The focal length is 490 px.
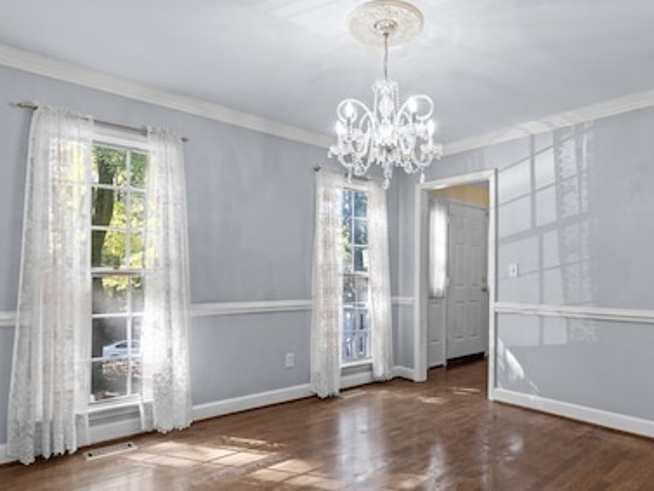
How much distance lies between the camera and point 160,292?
12.3ft

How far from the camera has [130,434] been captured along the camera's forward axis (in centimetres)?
366

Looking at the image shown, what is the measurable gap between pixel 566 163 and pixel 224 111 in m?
2.93

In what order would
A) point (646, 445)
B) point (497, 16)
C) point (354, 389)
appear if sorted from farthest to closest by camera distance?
point (354, 389) → point (646, 445) → point (497, 16)

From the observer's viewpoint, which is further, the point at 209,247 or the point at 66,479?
the point at 209,247

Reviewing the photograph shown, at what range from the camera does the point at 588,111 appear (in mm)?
3894

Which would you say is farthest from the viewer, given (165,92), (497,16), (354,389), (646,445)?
(354,389)

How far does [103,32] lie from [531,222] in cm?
354

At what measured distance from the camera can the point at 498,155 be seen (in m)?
4.65

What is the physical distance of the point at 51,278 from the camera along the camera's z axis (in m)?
3.28

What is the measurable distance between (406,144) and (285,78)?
3.64 ft

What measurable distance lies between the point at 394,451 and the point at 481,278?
14.9ft

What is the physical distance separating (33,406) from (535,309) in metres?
3.88

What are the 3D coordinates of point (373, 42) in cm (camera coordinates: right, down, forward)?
(28, -116, 291)

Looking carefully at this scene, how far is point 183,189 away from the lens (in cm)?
393

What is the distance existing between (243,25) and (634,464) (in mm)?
3562

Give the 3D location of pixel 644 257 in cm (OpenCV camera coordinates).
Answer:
(242, 10, 353)

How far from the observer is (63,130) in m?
3.43

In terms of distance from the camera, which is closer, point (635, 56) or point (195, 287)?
point (635, 56)

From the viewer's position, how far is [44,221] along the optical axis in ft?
10.8

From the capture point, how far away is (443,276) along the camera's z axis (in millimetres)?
6536

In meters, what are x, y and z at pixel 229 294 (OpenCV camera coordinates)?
(-0.81, 0.43, 4.23)

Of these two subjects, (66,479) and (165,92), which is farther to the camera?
(165,92)
